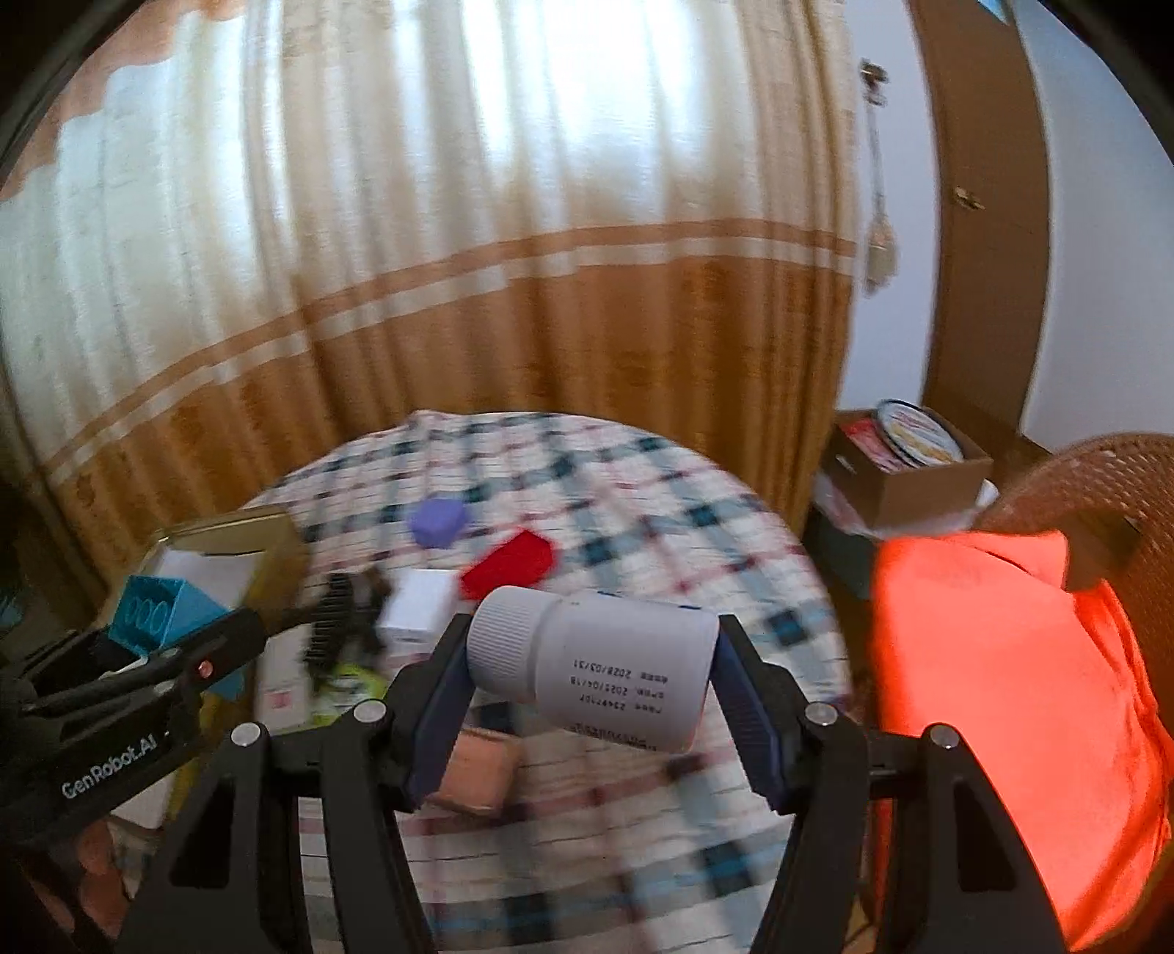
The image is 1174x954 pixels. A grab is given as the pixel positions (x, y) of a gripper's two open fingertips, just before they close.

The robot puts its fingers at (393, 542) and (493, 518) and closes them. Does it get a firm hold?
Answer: Yes

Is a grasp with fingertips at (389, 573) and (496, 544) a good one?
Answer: No

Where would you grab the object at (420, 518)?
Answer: [[419, 565], [459, 496]]

